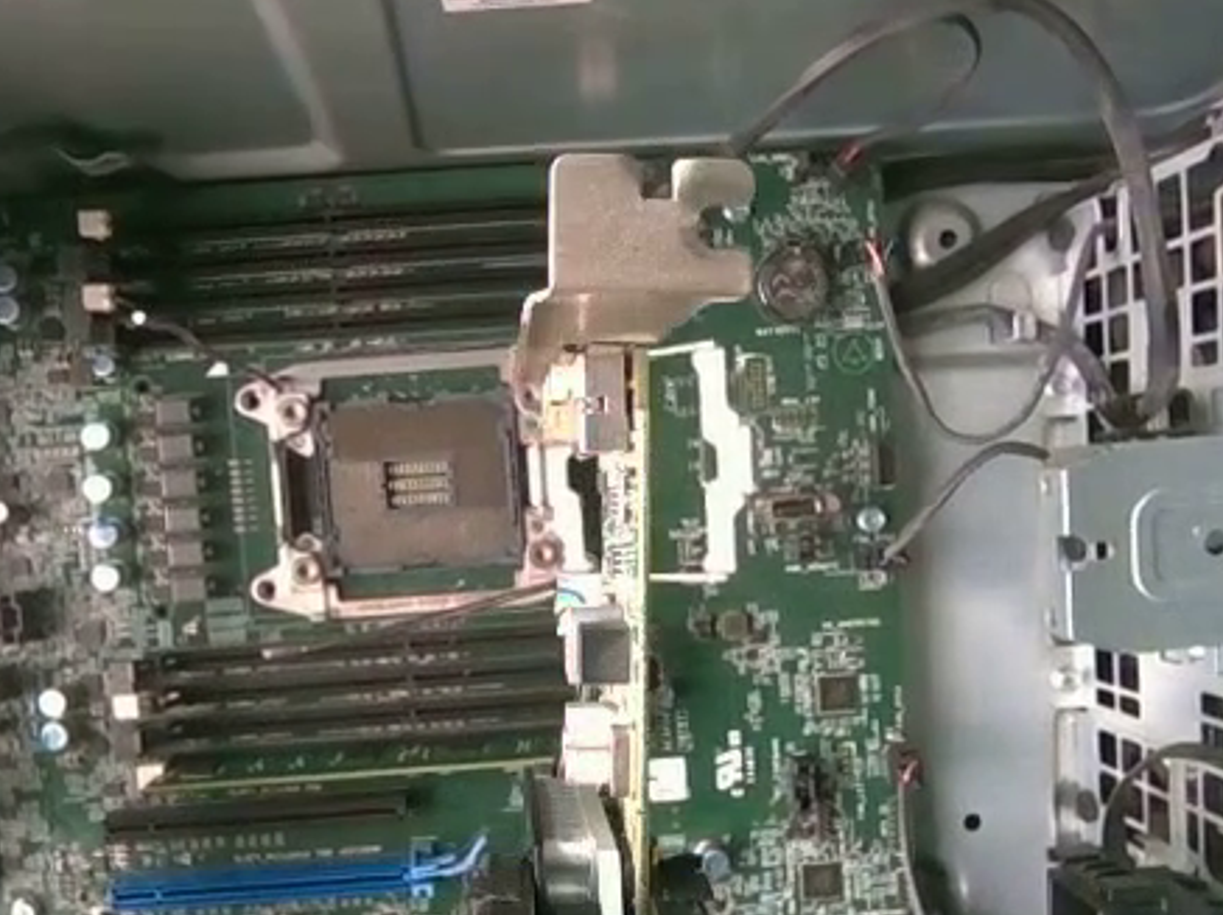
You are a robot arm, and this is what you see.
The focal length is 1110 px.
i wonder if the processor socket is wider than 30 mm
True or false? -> True
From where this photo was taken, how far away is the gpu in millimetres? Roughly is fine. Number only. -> 137
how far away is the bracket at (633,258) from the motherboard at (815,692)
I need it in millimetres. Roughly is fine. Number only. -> 229
